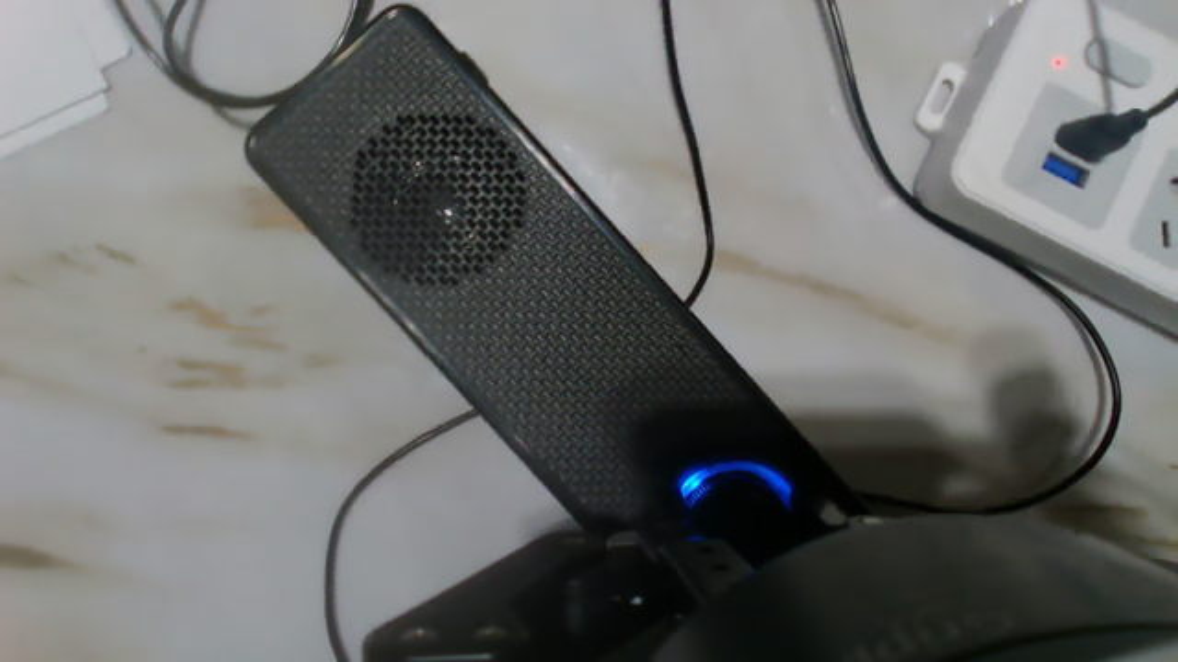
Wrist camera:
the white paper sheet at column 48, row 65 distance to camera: 10 in.
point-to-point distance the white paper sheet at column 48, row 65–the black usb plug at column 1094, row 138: 12 in.
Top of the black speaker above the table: 2 in.
